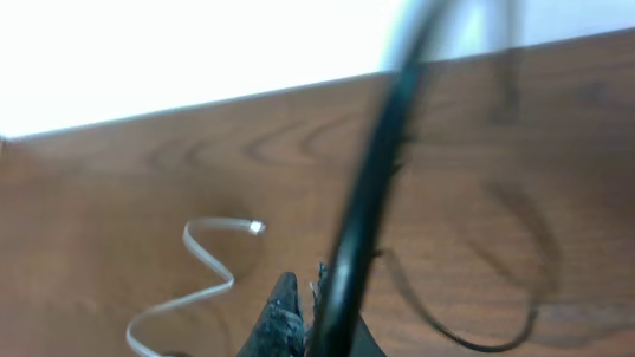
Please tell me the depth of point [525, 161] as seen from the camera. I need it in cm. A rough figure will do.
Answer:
Approx. 42cm
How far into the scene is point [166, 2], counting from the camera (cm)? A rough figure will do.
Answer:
Approx. 46cm
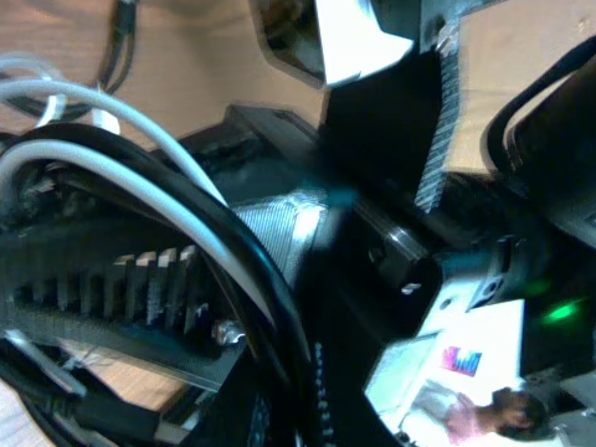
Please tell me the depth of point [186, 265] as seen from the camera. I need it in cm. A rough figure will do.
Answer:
Approx. 9cm
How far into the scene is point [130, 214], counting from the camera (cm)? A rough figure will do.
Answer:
Approx. 8cm
